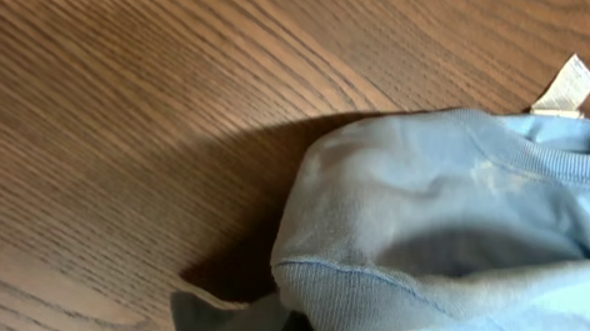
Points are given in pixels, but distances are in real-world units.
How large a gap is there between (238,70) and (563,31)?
0.193 meters

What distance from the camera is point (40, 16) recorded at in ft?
0.591

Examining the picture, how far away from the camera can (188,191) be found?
0.656ft

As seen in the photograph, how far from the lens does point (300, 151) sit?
8.21 inches

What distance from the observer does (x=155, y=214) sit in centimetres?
19.8

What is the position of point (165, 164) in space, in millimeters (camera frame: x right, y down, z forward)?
(-61, 0, 196)

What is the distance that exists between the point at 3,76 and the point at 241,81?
0.099 m

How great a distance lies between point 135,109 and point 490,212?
19.1 cm

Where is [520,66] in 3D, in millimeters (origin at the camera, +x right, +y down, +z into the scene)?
(132, -58, 228)

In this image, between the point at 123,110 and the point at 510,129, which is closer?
the point at 123,110

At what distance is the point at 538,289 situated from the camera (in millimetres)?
208

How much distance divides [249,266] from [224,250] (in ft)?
0.051

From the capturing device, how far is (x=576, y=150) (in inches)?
8.99

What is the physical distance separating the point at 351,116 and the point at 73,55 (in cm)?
13.1

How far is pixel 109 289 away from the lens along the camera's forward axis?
0.198 meters

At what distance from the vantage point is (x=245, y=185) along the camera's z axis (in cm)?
20.5

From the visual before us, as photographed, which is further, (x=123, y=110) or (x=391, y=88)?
(x=391, y=88)

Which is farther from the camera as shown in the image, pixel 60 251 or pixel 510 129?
pixel 510 129

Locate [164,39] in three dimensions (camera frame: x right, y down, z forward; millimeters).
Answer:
(-59, -57, 190)

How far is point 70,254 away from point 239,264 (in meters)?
0.077

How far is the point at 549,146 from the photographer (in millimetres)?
226
